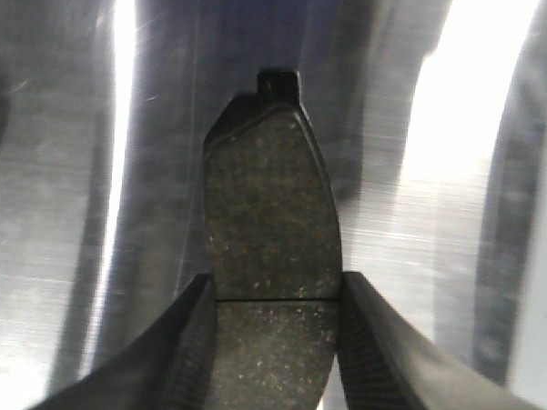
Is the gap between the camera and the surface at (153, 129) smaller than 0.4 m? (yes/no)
Yes.
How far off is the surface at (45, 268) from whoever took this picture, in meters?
Looks like 0.22 m.
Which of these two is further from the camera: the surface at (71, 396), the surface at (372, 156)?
That's the surface at (372, 156).
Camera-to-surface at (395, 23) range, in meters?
0.18 m.
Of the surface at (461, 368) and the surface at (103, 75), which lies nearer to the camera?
The surface at (461, 368) is the nearer one.
